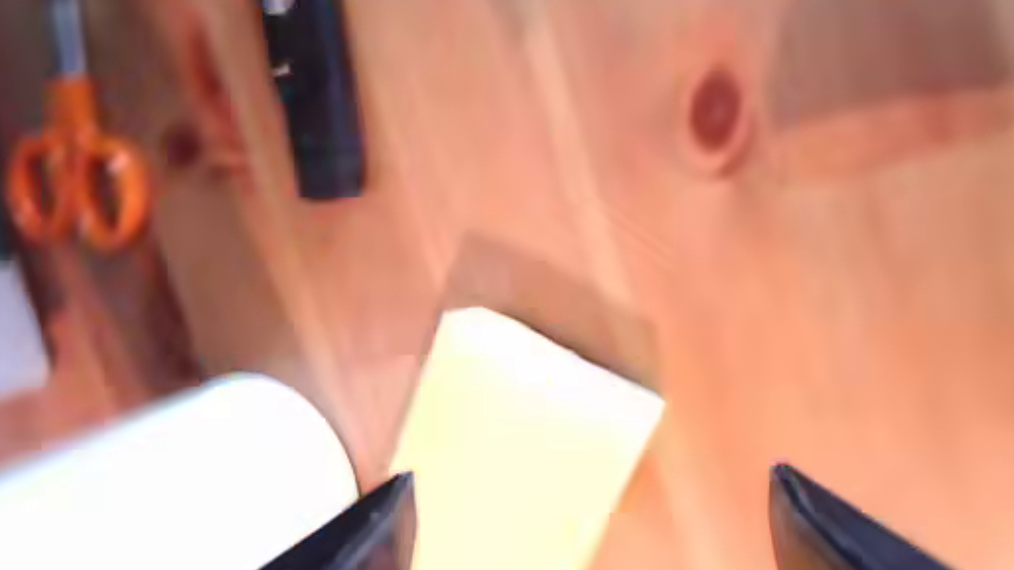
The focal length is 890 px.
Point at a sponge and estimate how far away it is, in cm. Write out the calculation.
Location: (517, 492)
Edge pixels: (393, 458), (594, 550)
Apparent size = √((594 - 393)² + (550 - 458)²) = 221 px
Real size ≈ 5.6 cm
Distance from the camera = focal length × real size / apparent size = 890 × 5.6 / 221 = 22.6 cm
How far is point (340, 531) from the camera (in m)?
0.110
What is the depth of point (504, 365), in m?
0.206
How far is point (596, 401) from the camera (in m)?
0.199
